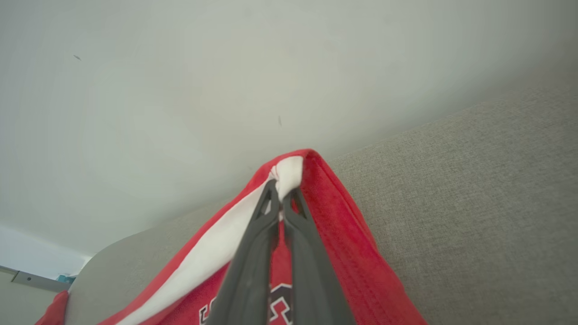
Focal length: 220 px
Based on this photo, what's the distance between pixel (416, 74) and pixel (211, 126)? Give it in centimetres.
31

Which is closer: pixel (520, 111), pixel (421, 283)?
pixel (421, 283)

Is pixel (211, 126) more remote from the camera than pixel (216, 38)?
yes

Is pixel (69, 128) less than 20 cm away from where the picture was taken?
no

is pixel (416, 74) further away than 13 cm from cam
yes

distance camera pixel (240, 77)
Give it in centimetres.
30

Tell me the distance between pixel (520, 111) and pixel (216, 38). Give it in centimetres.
32

